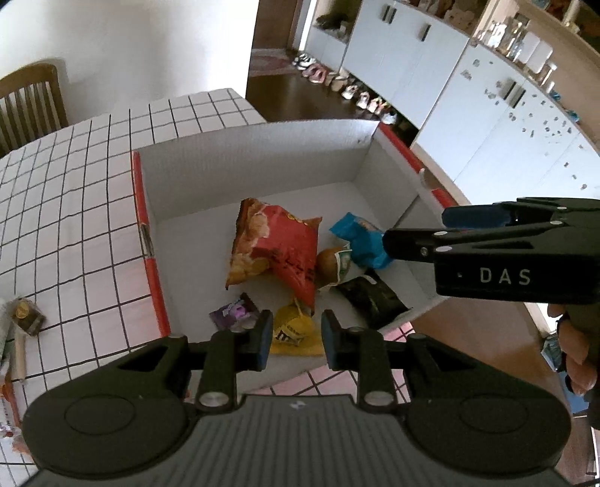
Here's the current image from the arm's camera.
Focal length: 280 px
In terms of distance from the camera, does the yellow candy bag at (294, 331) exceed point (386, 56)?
nope

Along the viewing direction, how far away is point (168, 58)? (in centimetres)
81.6

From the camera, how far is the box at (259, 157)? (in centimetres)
28.5

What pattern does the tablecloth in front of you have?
A grid of dark lines

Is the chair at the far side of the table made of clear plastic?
No, the chair is brown and has a slatted back.

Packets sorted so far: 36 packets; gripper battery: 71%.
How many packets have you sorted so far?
36 packets

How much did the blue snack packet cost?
I can't tell from the photo.

